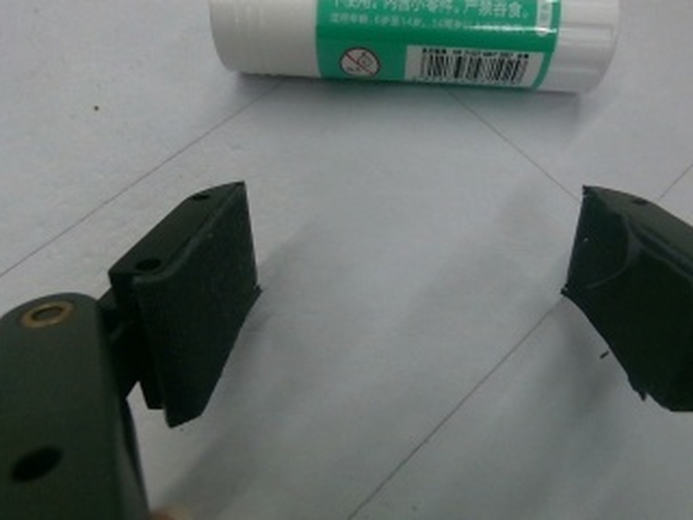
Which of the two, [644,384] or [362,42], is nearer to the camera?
[644,384]

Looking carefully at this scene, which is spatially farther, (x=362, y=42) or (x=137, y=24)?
(x=137, y=24)

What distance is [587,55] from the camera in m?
0.107

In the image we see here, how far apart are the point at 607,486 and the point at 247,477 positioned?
0.245ft

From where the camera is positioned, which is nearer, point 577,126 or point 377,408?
point 377,408

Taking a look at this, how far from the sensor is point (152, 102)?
13.4 cm

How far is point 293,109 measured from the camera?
13.0cm

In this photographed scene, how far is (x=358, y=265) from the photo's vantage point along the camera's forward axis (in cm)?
11.3

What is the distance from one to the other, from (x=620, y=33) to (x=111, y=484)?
0.522 feet

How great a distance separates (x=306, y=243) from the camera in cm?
11.6

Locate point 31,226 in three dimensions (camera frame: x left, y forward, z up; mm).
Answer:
(79, 123, 8)

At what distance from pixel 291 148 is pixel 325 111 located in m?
0.015

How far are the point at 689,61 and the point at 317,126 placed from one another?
10.8 cm

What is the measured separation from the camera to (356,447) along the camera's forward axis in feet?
0.326

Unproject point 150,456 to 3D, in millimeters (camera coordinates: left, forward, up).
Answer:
(41, 102, -42)

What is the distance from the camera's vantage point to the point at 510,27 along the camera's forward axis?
0.106 meters

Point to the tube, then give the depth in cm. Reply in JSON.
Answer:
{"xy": [414, 44], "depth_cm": 11.1}

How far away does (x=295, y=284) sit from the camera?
4.44 inches
